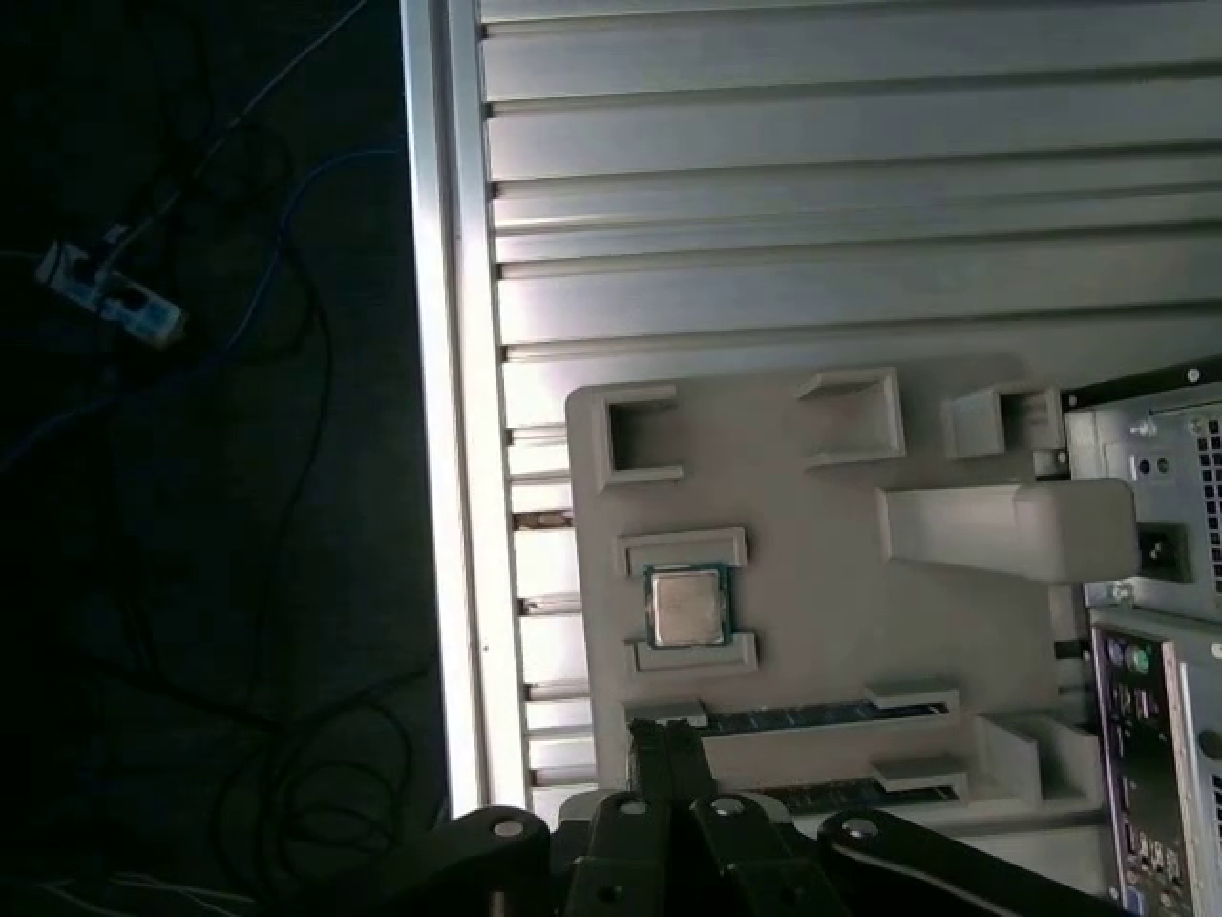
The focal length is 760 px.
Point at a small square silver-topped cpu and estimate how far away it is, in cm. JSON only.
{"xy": [690, 610], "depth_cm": 33.6}
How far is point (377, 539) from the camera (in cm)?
118.7
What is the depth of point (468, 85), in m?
0.36
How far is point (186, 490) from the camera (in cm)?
117.3
